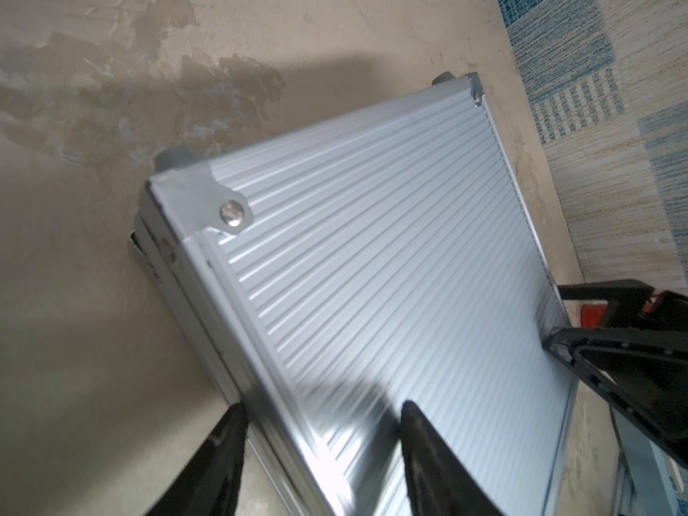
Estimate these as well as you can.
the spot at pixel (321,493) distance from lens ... 3 in
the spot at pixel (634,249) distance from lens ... 19 in
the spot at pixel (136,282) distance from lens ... 4 in
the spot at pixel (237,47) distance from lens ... 6 in
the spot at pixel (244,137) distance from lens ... 6 in
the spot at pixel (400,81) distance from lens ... 10 in
